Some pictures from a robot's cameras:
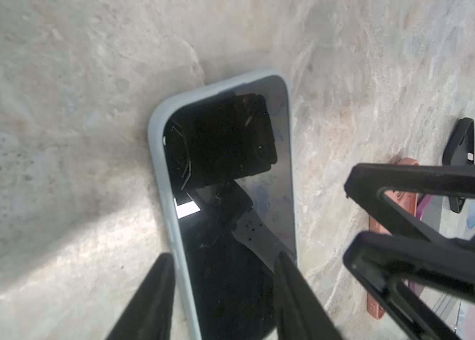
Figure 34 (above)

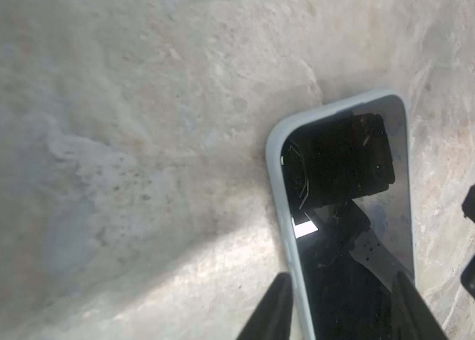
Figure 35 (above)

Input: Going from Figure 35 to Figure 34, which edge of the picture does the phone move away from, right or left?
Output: right
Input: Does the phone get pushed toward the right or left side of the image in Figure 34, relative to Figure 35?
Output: left
